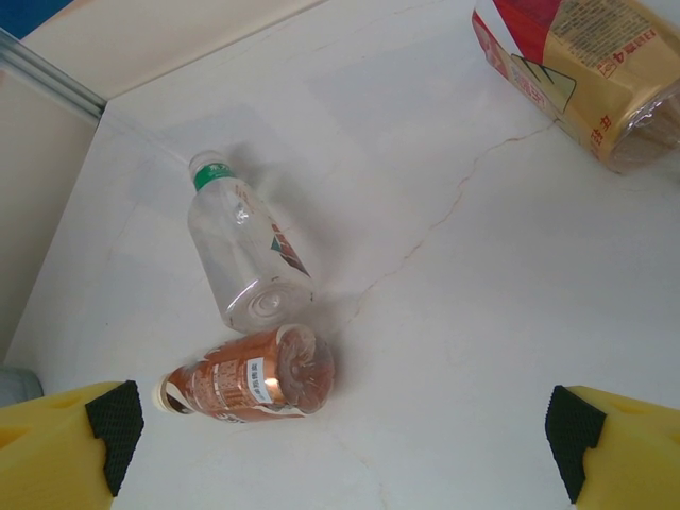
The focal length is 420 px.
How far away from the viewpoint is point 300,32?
472 mm

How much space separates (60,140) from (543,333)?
81.4 cm

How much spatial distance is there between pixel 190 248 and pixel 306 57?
23.8 centimetres

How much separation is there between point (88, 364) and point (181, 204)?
206 mm

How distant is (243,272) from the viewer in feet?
0.930

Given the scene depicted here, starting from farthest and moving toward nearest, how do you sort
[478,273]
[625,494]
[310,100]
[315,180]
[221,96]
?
[221,96], [310,100], [315,180], [478,273], [625,494]

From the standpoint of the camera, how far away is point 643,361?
203 millimetres

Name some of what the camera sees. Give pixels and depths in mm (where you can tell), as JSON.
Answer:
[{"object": "clear green-capped bottle", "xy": [244, 249]}, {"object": "brown-labelled bottle", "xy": [251, 374], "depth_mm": 248}]

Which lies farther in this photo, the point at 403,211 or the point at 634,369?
the point at 403,211

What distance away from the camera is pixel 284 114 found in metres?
0.432

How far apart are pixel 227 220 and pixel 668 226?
0.279 metres

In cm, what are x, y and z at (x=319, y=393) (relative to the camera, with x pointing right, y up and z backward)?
(-1.2, -8.8, -26.4)

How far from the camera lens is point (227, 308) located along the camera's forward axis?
280mm

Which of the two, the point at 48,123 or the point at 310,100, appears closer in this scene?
the point at 310,100

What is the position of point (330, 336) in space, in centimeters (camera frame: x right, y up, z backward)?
(-0.5, -5.9, -30.6)

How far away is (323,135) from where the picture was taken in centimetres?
38.8

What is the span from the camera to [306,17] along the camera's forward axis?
0.477m

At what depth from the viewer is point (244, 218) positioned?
1.045 feet
